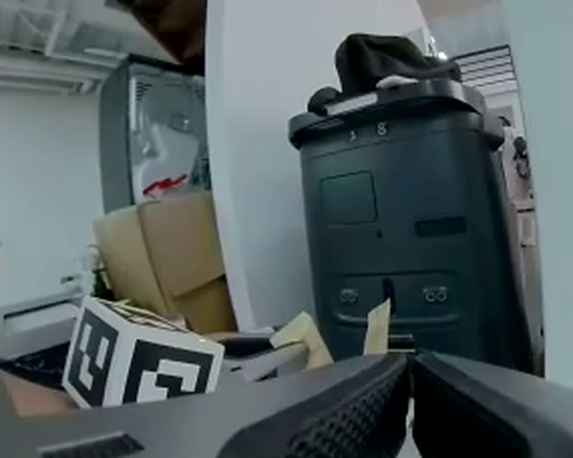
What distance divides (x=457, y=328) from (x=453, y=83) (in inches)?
22.16

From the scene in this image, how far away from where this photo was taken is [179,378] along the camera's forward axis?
0.203 m

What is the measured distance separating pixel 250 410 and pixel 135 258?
95.9 centimetres

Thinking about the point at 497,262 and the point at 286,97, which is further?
the point at 286,97

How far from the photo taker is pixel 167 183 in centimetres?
131.7

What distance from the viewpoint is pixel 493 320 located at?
0.577 metres

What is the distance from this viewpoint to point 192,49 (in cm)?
215.1

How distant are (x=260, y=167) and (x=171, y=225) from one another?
30.1cm

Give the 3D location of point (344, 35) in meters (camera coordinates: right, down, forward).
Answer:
(0.225, -0.965, 1.349)

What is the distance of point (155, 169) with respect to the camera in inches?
61.56

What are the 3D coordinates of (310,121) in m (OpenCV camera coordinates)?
(0.047, -0.256, 0.717)

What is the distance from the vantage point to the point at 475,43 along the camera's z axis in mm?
4292

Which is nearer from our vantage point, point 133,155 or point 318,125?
point 318,125

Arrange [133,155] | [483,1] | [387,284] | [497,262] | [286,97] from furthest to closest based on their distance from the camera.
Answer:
[483,1]
[133,155]
[286,97]
[387,284]
[497,262]

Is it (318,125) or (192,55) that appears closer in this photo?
(318,125)

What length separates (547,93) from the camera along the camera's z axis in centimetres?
20.1

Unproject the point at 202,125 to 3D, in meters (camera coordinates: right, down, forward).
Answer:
(-0.490, -0.558, 1.738)

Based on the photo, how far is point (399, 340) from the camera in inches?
27.63

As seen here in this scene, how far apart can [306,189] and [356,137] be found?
212mm

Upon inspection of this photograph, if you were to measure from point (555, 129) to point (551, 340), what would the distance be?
0.761ft

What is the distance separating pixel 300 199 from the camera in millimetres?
1077

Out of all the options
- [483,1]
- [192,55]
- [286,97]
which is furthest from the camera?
[483,1]

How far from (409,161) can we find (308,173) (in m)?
0.292
